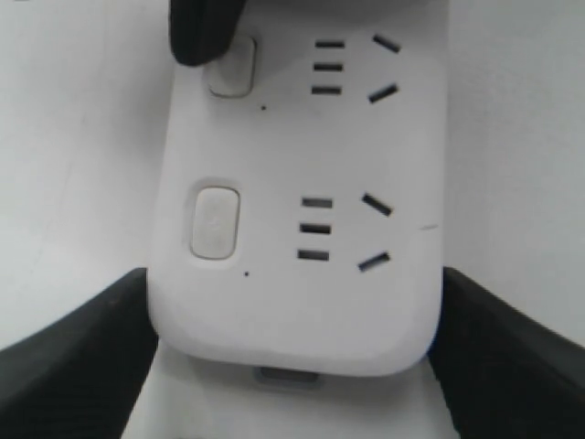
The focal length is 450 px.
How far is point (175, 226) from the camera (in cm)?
11.0
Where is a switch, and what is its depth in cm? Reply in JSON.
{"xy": [216, 215], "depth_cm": 10.9}
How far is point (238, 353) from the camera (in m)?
0.10
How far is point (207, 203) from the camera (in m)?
0.11
